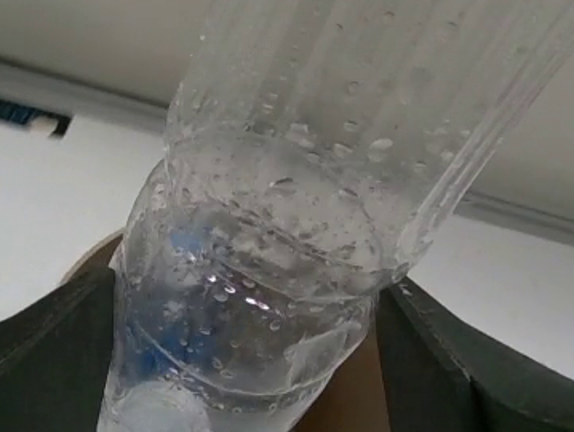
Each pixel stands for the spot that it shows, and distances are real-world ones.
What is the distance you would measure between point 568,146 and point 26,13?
57.7 cm

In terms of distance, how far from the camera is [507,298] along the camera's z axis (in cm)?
67.5

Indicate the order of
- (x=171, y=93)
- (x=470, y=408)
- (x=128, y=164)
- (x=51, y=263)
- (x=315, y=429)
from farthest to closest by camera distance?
(x=171, y=93), (x=128, y=164), (x=51, y=263), (x=315, y=429), (x=470, y=408)

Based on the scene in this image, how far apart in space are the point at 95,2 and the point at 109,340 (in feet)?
1.773

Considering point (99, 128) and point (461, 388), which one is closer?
point (461, 388)

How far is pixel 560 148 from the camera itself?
2.192 feet

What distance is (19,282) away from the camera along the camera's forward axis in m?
0.557

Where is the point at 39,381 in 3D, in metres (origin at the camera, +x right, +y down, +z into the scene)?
(-0.040, 0.027, 0.099)

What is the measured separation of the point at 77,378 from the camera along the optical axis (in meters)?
0.119

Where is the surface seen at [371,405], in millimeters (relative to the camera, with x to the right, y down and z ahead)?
(51, 114, 378)

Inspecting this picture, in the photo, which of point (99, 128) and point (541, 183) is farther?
point (541, 183)

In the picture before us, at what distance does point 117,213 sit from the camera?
0.616 metres

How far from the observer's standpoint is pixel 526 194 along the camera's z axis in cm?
73.4

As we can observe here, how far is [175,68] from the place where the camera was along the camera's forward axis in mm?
658

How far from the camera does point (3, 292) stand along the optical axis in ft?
1.801

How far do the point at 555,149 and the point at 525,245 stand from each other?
0.115 meters

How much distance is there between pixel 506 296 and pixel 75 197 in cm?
45.8

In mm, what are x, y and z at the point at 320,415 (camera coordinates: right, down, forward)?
(23, 139, 437)

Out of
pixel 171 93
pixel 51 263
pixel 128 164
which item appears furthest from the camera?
pixel 171 93

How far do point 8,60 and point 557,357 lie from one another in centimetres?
66.6

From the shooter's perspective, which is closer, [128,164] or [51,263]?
[51,263]

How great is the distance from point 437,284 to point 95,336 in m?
0.571

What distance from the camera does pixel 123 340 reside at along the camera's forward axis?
150 mm
